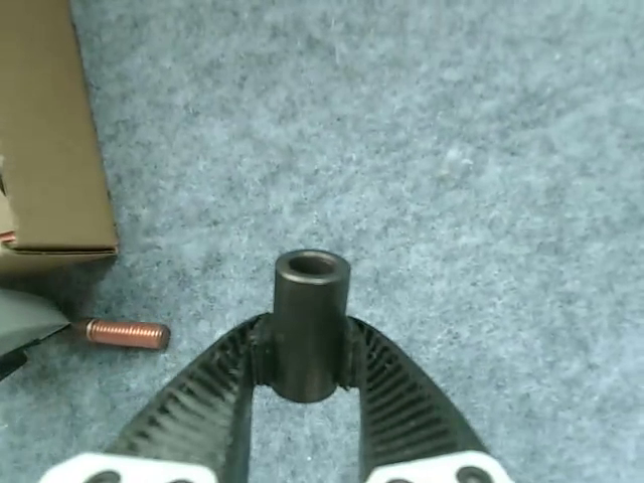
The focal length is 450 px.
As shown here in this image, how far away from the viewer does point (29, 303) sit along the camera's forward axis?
0.510ft

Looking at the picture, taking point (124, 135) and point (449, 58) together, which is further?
point (124, 135)

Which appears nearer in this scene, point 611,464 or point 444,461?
point 444,461

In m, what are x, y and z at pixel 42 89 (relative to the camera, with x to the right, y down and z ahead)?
(-0.103, -0.054, 0.161)

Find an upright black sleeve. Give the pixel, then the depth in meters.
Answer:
(307, 303), 0.102 meters

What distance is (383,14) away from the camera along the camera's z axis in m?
0.16

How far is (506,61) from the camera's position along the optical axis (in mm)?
154

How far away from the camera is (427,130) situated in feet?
0.52

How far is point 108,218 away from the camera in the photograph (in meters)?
0.18

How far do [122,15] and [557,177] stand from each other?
178mm

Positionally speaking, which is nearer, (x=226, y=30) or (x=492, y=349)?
(x=492, y=349)

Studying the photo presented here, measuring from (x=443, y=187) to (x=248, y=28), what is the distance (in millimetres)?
96

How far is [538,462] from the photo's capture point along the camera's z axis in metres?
0.15

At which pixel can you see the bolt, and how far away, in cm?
(126, 333), 17.5 cm

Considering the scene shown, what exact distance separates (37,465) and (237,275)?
121 millimetres

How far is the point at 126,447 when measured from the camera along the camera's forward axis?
0.253 ft

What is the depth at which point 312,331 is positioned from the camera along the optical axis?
10.4 cm

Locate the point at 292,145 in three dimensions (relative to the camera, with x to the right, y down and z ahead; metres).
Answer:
(-0.015, -0.036, 0.169)
